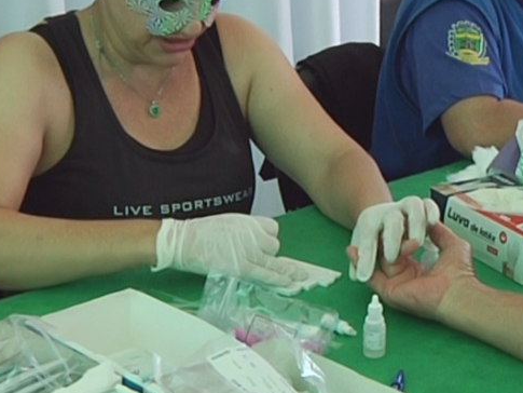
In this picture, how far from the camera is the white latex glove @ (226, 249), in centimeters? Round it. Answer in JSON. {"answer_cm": 172}
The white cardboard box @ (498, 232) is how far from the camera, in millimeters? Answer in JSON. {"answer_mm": 1798}
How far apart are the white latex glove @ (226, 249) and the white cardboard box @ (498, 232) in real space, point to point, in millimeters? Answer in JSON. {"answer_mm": 274}
